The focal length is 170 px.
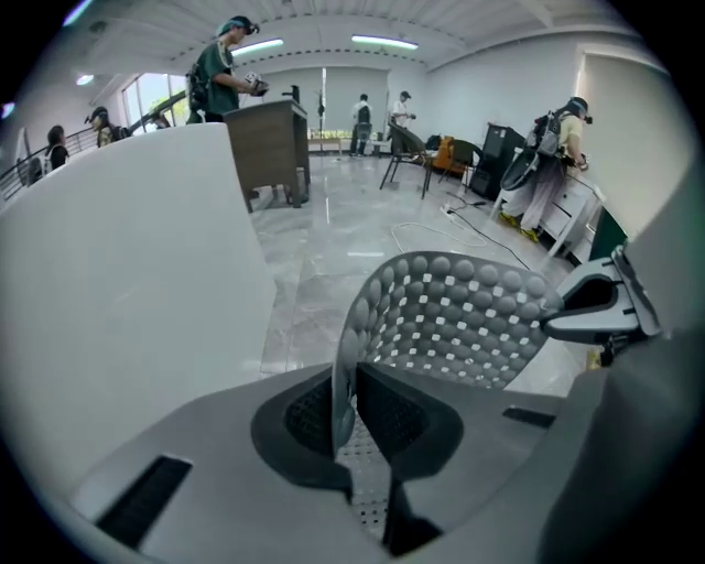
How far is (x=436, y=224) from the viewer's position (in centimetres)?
110.0

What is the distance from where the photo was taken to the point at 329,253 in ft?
2.687

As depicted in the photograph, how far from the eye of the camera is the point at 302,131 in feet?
4.169

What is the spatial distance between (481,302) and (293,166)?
126.6 centimetres

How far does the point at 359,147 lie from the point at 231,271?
4.525m

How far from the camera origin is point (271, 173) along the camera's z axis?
97.9 centimetres

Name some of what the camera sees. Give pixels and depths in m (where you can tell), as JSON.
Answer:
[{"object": "mat", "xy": [463, 315], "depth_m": 0.158}, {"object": "bathtub wall", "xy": [121, 285]}, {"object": "brown desk", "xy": [270, 142], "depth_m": 0.827}]

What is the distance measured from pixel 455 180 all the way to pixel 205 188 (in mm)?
3503

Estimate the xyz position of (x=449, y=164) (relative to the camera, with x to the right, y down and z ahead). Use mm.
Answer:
(1734, -2028, 2285)

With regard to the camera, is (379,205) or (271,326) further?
(379,205)

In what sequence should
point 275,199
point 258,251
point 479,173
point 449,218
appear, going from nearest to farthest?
point 258,251, point 449,218, point 275,199, point 479,173

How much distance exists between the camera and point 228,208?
0.326 meters

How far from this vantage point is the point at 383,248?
861 millimetres

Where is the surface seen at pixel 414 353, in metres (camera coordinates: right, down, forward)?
(0.080, 0.089, 0.188)

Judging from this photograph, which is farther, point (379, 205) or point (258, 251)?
point (379, 205)

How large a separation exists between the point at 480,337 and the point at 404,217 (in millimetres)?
1145

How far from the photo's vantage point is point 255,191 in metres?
1.399

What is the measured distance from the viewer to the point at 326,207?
3.960 feet
